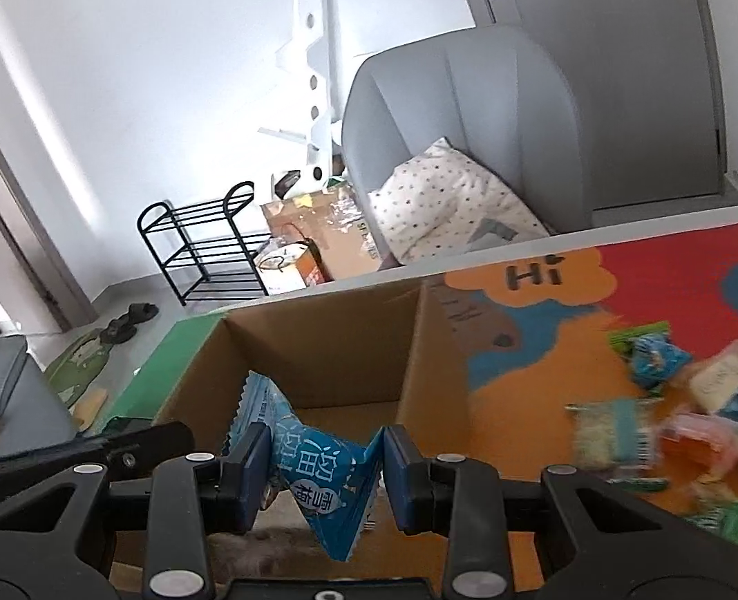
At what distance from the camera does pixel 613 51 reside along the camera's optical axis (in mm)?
1538

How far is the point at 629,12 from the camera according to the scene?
1.433 metres

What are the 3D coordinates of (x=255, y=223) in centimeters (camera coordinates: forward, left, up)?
(206.8, 46.3, 31.5)

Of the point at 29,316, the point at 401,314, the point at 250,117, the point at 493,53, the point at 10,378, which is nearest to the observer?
the point at 401,314

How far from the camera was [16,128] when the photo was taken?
2199mm

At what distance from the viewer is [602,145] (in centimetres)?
176.7

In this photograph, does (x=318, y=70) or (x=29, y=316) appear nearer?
(x=318, y=70)

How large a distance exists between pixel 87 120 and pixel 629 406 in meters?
2.614

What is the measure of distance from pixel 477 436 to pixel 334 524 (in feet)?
0.733

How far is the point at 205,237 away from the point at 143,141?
0.567 m

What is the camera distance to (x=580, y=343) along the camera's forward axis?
0.368 metres

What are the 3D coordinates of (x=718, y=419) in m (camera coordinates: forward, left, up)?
(0.230, -0.193, -0.063)

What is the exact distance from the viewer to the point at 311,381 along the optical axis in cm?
37.9

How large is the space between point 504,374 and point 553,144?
0.658 metres

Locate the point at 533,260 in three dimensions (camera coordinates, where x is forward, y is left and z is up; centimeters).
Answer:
(47.9, -15.8, 3.8)

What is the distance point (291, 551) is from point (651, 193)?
202.8 cm

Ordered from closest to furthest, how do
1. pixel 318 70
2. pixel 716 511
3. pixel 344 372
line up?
pixel 716 511, pixel 344 372, pixel 318 70

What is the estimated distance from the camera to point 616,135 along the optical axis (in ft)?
5.661

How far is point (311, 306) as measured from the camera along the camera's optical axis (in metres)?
0.343

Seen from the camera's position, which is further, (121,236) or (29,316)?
(29,316)

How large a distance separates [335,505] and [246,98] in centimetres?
208.3

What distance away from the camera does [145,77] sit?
197.3 cm

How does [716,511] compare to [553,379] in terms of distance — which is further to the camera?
[553,379]
